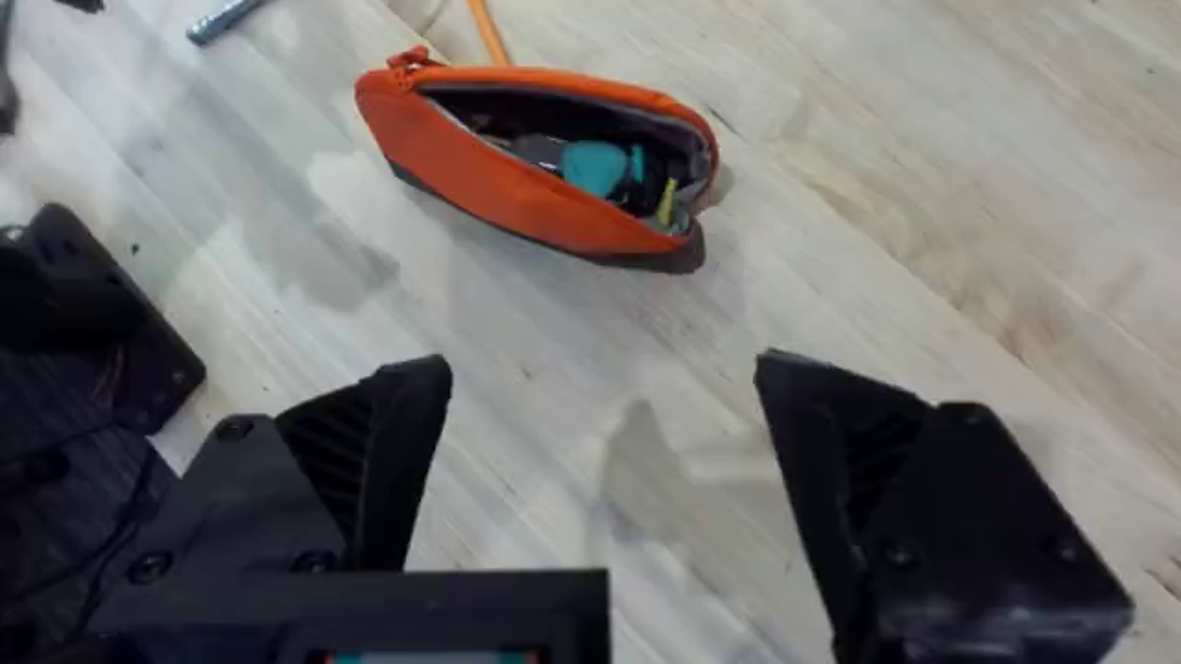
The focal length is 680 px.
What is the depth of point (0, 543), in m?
1.515
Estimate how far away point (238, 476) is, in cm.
12.9
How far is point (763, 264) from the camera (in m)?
0.427
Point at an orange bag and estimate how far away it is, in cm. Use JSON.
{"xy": [462, 139], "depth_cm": 38.2}
